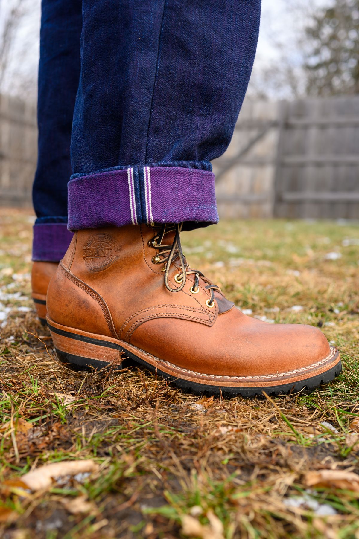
| longest side of the black lugged outsole at pixel <198, 386> | 0.286 meters. |
| longest side of the leather midsole at pixel <124, 348> | 0.313 meters. |
| the welt stitching at pixel <243, 378> camera depth | 0.561 meters. |
| the leather midsole at pixel <124, 348> observed depth | 0.599 meters. |
| depth of the black lugged outsole at pixel <198, 386> | 0.568 meters. |
